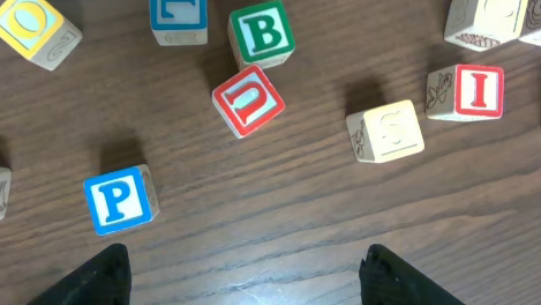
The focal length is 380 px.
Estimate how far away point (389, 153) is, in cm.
21.0
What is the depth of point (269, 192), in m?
0.233
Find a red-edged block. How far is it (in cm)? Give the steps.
Pixel: (246, 98)
Endpoints: (224, 117), (271, 84)
Size in the image = √((271 − 224)² + (117 − 84)²) = 57 px
Real size ≈ 3.1 cm
Depth = focal length × real size ÷ size in the image = 380 × 3.1 ÷ 57 = 20.7 cm
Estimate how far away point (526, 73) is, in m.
0.251
